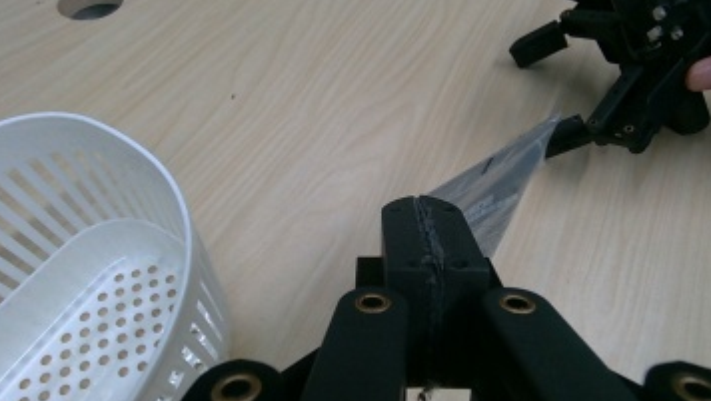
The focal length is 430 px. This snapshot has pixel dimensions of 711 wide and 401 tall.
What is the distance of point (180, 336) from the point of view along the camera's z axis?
5.38 inches

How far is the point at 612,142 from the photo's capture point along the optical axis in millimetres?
256

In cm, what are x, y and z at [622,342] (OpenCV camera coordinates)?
(15.0, 8.0, 23.3)

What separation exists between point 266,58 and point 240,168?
0.351 ft

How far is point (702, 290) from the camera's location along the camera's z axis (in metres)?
0.252

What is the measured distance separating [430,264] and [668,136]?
33.6 centimetres

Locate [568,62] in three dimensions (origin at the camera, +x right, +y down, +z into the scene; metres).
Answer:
(0.182, -0.118, 0.360)

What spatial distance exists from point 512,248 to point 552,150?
76 millimetres

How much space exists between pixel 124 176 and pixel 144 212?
29 millimetres

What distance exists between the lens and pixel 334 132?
0.305 meters

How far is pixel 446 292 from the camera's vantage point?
7.8 centimetres

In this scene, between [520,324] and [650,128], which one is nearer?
[520,324]

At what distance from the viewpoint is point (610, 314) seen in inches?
9.53

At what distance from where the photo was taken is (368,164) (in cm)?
29.1

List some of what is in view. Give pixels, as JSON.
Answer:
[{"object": "tube", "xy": [496, 186]}]

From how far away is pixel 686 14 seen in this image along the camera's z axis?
231 millimetres

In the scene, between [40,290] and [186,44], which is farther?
[186,44]

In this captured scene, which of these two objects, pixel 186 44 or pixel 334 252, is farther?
pixel 186 44
